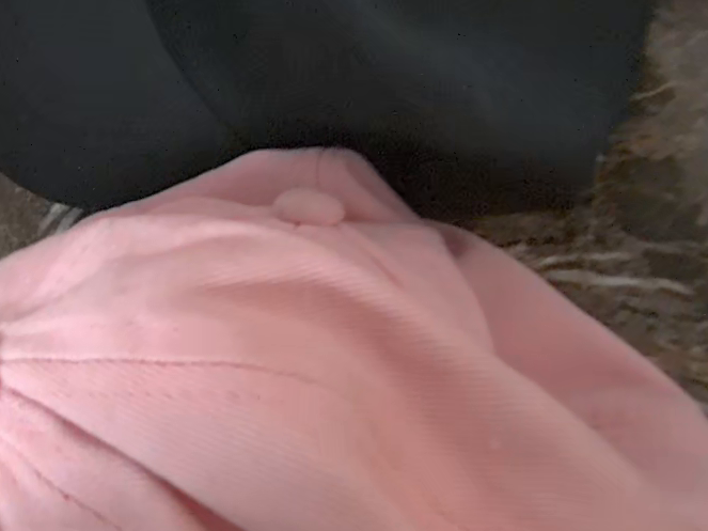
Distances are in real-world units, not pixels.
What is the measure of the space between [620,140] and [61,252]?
0.14 m

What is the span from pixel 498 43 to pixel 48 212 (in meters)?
0.16

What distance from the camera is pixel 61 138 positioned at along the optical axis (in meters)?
0.22

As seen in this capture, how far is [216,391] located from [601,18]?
0.323ft

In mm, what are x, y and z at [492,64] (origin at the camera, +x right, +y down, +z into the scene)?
(23, -35, 154)

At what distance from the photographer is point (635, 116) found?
0.659ft

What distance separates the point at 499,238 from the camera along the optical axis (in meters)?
0.20

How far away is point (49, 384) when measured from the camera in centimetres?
11.5

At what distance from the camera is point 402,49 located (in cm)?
15.4

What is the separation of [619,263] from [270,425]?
0.11 m

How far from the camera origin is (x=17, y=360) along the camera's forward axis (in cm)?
11.8

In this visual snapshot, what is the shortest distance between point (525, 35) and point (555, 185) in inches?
1.21

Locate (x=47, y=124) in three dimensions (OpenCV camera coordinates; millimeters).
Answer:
(-99, -44, 221)

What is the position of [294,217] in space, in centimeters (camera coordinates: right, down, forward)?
(-1.3, -0.9, 14.8)

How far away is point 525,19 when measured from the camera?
15.4 centimetres

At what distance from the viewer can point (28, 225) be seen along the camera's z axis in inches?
9.62

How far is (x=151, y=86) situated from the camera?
0.709ft

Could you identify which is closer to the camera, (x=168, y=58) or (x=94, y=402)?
(x=94, y=402)
